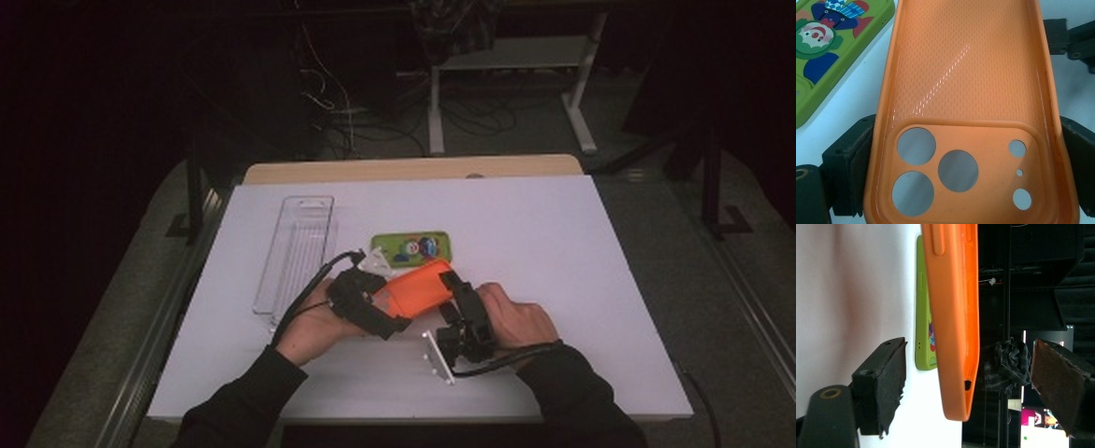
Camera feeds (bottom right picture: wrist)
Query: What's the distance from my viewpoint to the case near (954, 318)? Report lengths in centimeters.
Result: About 8 cm.
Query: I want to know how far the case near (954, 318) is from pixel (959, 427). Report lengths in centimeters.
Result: About 38 cm.
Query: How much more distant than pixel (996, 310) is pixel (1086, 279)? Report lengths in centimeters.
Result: About 35 cm.
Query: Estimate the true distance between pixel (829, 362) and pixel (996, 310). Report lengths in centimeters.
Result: About 143 cm.
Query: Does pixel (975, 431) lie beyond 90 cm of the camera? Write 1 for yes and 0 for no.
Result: 1
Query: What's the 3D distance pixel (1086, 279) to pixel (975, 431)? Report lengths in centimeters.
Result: About 166 cm.
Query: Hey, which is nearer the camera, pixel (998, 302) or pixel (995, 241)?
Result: Pixel (995, 241).
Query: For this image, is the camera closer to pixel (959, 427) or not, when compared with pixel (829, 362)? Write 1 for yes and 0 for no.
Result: 0
